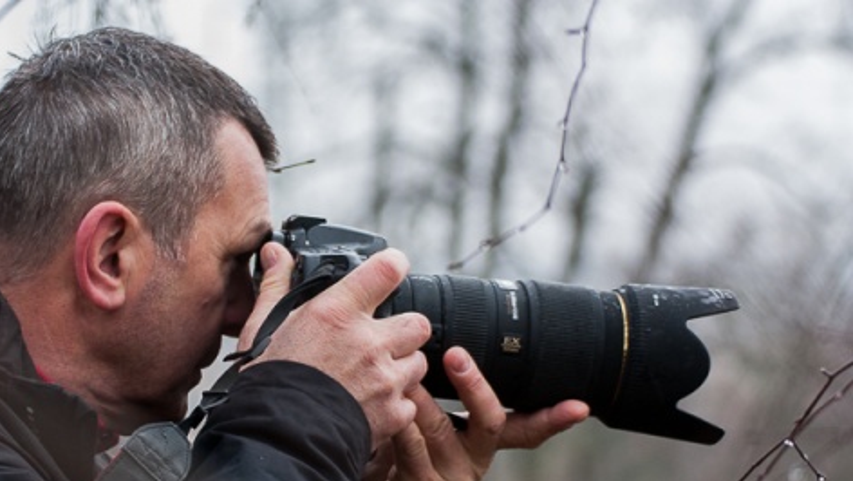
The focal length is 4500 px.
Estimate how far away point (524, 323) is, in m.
2.98
